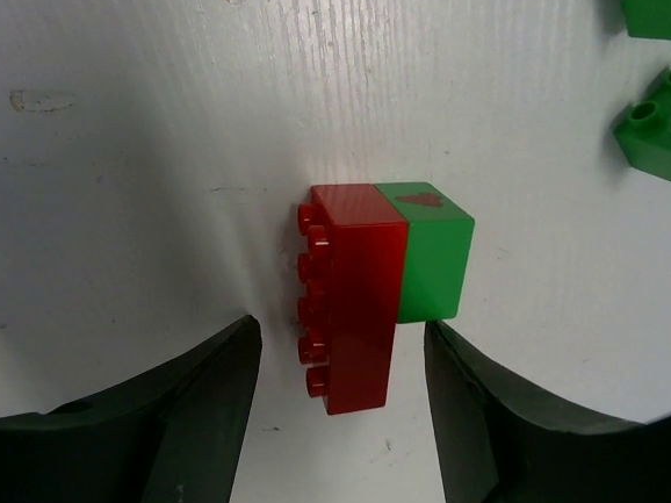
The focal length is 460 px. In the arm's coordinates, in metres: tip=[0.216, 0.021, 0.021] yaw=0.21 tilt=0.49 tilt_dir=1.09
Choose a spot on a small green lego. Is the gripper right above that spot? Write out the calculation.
Small green lego: at (657, 13)
Spot straight below the gripper: (341, 325)
Gap right in the picture ~ 0.089 m
Gap up in the picture ~ 0.089 m
Picture right, in the arm's axes = (cos(yaw), sin(yaw)) = (cos(0.21), sin(0.21)) = (0.978, 0.208)
Picture up, in the arm's axes = (-sin(yaw), cos(yaw)) = (-0.208, 0.978)
Move = gap right * picture right + gap up * picture up = 0.089 * (0.978, 0.208) + 0.089 * (-0.208, 0.978) = (0.069, 0.106) m
New position = tip + move = (0.216, 0.021) + (0.069, 0.106) = (0.285, 0.127) m
Length of the move = sqrt(0.069**2 + 0.106**2) = 0.126 m
Lined up (within 0.02 m)? 0.126 >= 0.02, so no
